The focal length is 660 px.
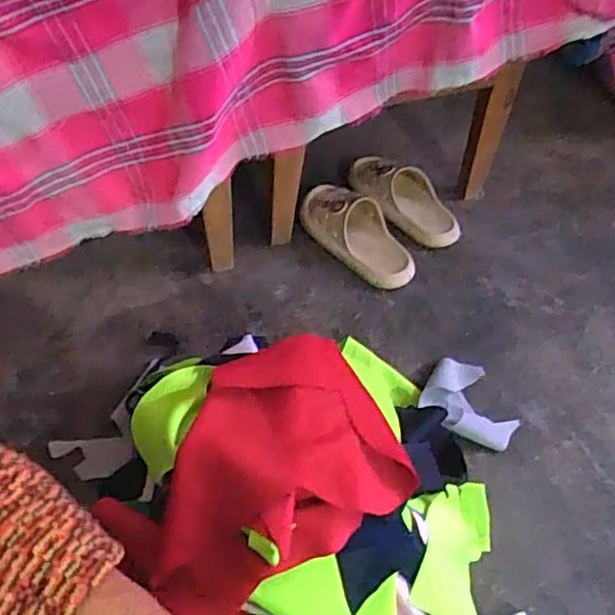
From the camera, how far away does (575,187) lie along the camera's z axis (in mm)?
1178

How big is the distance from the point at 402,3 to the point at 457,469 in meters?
0.496

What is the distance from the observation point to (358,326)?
916 millimetres

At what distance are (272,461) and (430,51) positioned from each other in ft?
1.526

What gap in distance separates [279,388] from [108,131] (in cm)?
34.7

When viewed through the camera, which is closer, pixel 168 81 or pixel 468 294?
pixel 168 81

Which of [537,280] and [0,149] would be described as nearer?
[0,149]

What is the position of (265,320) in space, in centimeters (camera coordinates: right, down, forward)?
(-5.7, 1.8, 89.3)

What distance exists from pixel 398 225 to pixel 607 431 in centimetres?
42.8

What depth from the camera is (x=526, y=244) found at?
1.042 meters

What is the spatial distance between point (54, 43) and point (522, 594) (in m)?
0.729

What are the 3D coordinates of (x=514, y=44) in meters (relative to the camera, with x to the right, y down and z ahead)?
(0.230, -0.293, 0.730)

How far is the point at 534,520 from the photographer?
29.32 inches

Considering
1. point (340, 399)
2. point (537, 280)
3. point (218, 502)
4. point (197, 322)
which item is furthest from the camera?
point (537, 280)

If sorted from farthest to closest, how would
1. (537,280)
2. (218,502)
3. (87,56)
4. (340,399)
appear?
(537,280) → (87,56) → (340,399) → (218,502)

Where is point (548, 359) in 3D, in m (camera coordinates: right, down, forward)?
(0.328, 0.070, 0.895)

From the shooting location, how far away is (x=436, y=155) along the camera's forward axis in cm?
115.7

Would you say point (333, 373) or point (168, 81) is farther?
point (168, 81)

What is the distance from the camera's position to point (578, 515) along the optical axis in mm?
750

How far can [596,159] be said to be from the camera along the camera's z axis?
4.066ft

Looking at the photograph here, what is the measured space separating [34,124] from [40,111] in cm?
1.6

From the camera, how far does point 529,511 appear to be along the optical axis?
750 millimetres

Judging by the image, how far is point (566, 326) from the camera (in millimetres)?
934
